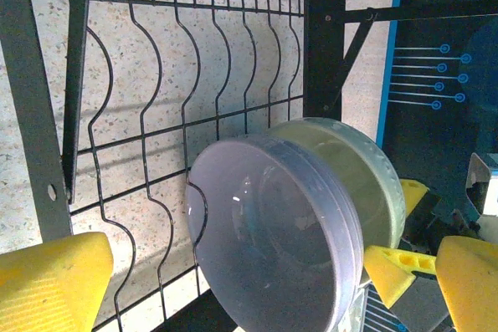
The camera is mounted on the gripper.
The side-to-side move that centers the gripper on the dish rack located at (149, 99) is 9.7 centimetres to the left.
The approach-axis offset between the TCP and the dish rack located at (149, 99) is 16.9 centimetres.
